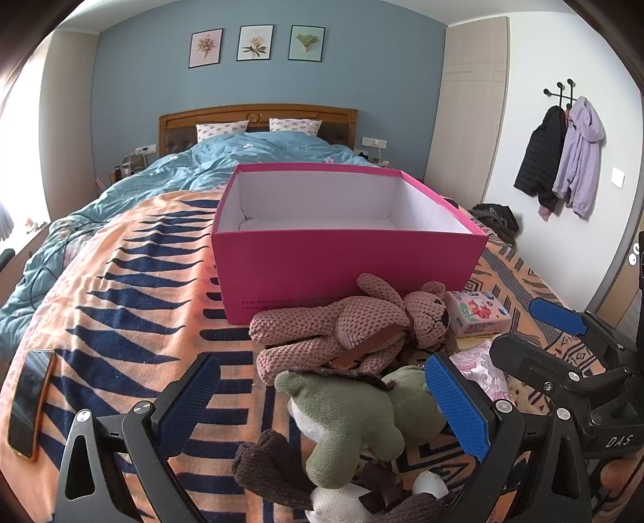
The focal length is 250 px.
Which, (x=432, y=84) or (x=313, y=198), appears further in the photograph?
(x=432, y=84)

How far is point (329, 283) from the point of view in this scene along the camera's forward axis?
9.37 inches

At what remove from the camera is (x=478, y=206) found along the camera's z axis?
55.89 inches

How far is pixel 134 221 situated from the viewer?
1.377ft

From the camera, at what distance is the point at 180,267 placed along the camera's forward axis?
0.31 m

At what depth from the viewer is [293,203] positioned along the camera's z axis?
16.39 inches

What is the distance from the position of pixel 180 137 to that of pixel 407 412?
2.44m

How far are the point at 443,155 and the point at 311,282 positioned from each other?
7.876ft

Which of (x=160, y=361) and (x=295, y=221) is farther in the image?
(x=295, y=221)

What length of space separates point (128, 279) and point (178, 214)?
0.738ft

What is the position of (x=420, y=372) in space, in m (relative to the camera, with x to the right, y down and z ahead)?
(0.069, 0.064, 0.160)

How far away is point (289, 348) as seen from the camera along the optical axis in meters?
0.20

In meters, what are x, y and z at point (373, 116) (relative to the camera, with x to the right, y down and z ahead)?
(0.457, -1.550, 1.889)

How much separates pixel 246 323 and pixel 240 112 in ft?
7.06

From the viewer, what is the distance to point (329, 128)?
1.85 metres

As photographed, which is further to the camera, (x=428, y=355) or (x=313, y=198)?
(x=313, y=198)

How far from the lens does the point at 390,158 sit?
2176mm

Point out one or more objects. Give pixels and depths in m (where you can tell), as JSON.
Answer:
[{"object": "pink floral pouch", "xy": [481, 368], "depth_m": 0.160}, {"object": "empty pink box", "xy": [345, 274], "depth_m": 0.233}, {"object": "green frog plush", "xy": [354, 414], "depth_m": 0.121}, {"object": "pink tissue pack", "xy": [476, 314], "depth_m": 0.217}, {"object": "phone", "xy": [29, 402]}, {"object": "dark brown knitted toy", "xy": [273, 471], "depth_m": 0.115}]
